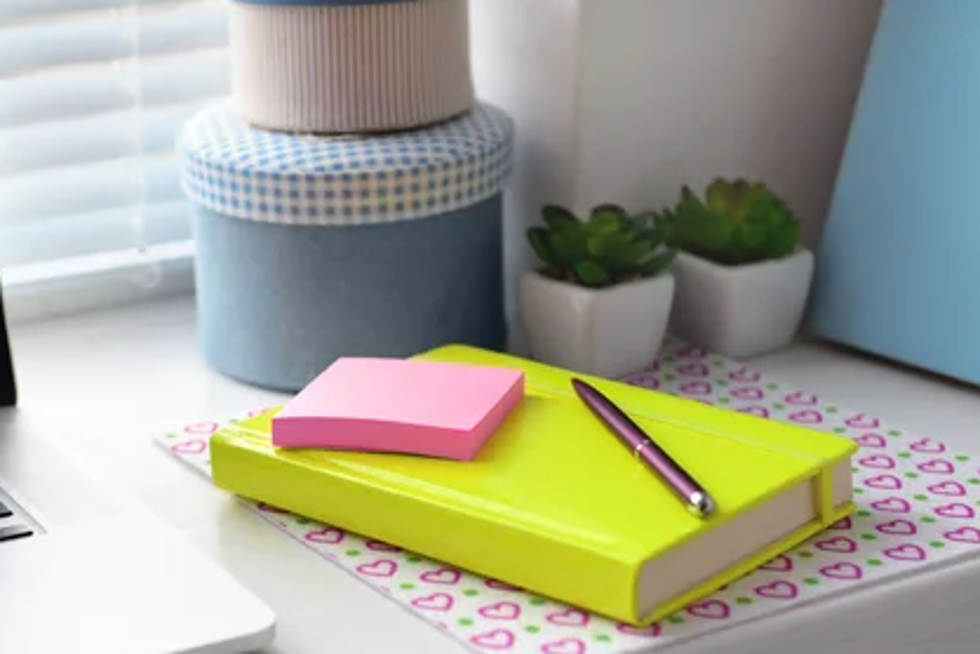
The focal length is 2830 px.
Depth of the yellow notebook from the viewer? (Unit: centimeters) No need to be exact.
97 centimetres.
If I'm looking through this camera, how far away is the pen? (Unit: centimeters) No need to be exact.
99 centimetres.
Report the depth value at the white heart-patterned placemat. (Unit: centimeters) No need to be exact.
98 centimetres.
